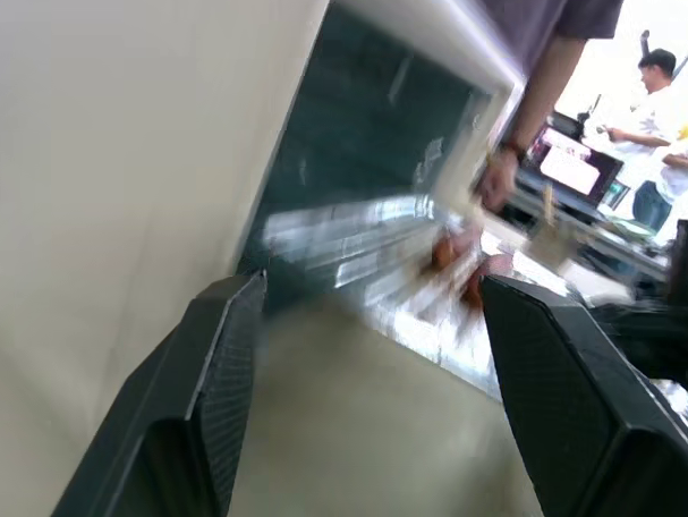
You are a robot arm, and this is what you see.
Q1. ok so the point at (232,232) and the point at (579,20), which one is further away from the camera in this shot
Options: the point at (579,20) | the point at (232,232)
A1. the point at (579,20)

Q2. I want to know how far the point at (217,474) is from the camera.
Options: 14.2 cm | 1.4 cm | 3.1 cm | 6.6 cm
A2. 6.6 cm

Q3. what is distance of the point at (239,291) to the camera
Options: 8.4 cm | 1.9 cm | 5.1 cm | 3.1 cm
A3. 8.4 cm

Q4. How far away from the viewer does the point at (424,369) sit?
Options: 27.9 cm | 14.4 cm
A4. 27.9 cm

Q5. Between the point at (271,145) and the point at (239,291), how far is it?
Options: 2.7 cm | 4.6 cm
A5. 4.6 cm

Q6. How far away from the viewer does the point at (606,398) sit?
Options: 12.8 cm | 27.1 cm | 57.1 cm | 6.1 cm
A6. 6.1 cm

